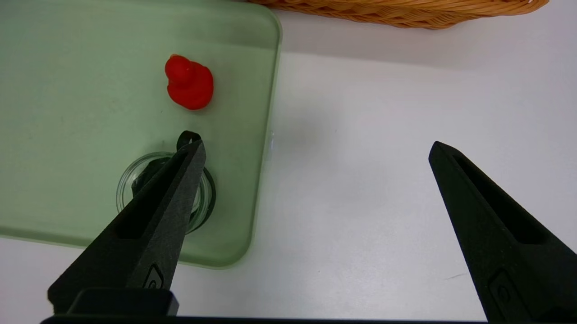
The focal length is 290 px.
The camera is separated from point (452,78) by twelve inches.
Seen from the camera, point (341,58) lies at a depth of twelve inches.
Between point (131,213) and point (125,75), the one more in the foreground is point (131,213).
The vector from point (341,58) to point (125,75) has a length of nine inches.
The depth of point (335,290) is eleven inches.
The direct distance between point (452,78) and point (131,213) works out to thirteen inches.
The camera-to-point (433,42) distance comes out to twelve inches.
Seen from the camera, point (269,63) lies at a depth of twelve inches.
